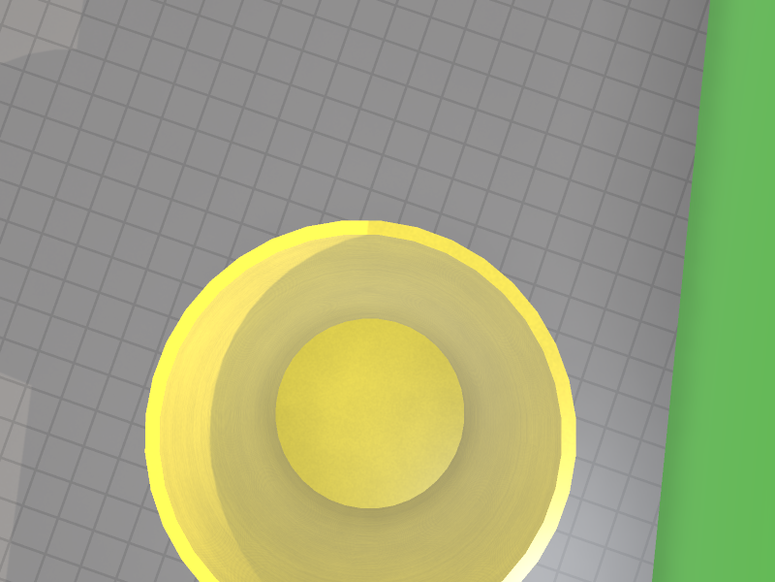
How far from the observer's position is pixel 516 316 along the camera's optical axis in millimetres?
250

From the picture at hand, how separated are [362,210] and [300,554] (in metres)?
0.12

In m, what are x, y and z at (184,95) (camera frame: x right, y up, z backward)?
(-0.063, 0.060, -0.364)

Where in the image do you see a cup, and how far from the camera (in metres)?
[360, 415], 0.354 metres

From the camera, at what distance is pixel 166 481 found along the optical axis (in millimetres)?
245

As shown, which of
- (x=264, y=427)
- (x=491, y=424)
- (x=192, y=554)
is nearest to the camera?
(x=192, y=554)

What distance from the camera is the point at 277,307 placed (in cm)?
29.3

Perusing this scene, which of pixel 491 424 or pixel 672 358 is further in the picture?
pixel 672 358

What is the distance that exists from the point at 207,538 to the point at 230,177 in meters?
0.14

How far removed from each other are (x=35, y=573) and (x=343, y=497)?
9.6 centimetres

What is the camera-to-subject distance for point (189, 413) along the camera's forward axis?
0.872 feet

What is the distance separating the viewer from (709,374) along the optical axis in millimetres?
317

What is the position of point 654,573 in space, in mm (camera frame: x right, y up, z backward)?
(80, -84, -353)

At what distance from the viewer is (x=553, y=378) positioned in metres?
0.24

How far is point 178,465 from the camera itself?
0.26 m

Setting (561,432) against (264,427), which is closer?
(561,432)

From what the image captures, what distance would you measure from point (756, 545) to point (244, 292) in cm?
12.7

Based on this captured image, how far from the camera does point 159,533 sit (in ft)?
1.17
